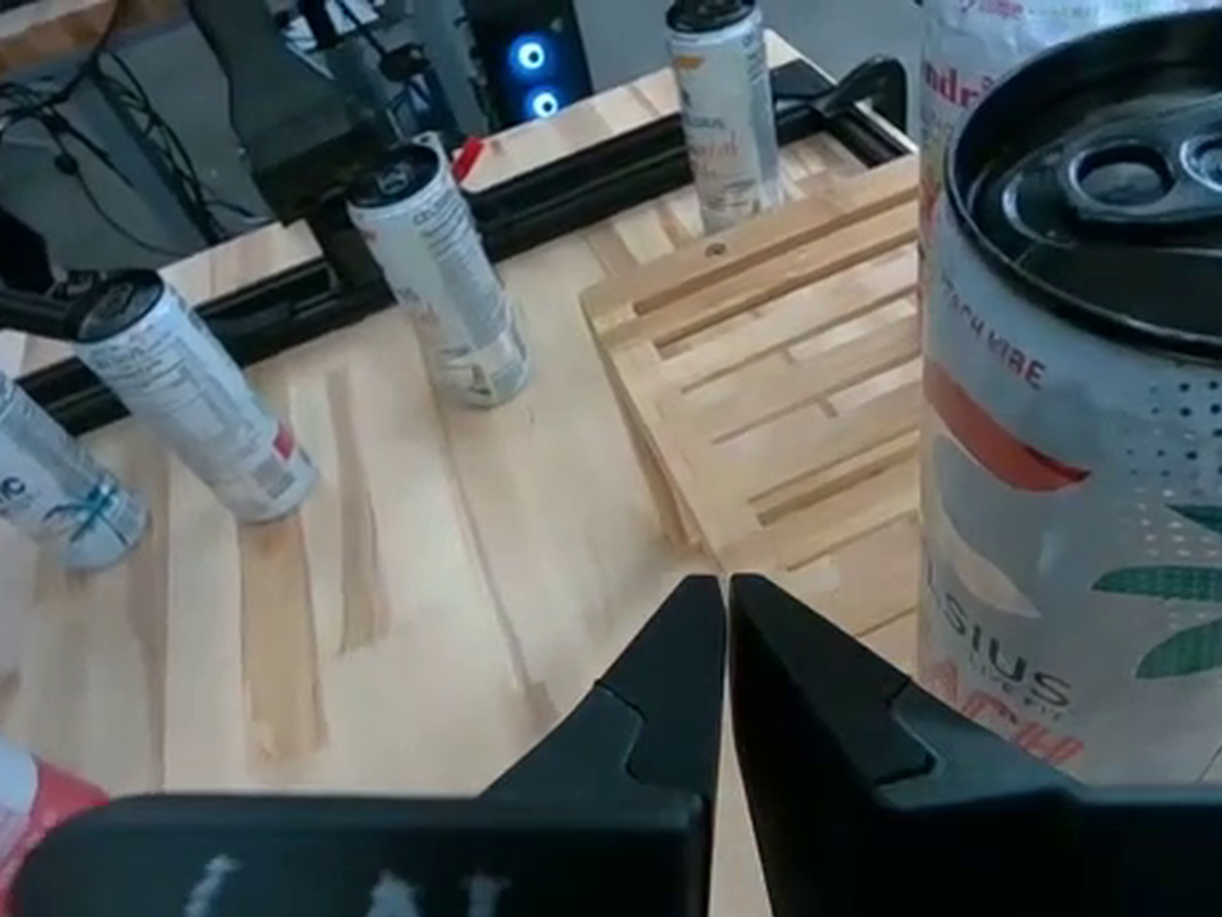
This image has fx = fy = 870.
An arrow drawn on the photo from the tall can at (409,210) to the silver can at (717,38) points which way horizontally, right or left? Format: JSON

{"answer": "right"}

If the camera pans steadily, which direction, left or right, makes the tall can at (409,210) drop out of view soonest? Format: JSON

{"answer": "right"}

